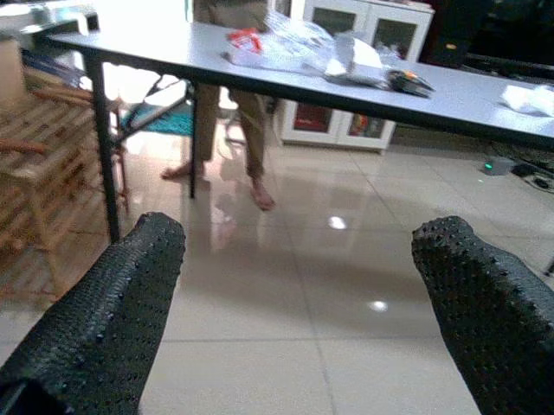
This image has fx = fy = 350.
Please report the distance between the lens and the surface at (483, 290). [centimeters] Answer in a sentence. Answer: The camera is separated from the surface at (483, 290) by 7.2cm.
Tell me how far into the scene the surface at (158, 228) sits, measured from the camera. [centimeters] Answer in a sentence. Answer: The surface at (158, 228) sits 8.9cm from the camera.
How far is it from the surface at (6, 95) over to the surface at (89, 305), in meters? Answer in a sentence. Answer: The straight-line distance between the surface at (6, 95) and the surface at (89, 305) is 1.240m.
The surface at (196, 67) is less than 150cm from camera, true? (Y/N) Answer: Y.
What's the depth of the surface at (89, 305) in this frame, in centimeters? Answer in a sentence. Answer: The camera is separated from the surface at (89, 305) by 6.0cm.
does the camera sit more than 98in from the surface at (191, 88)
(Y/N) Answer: N.
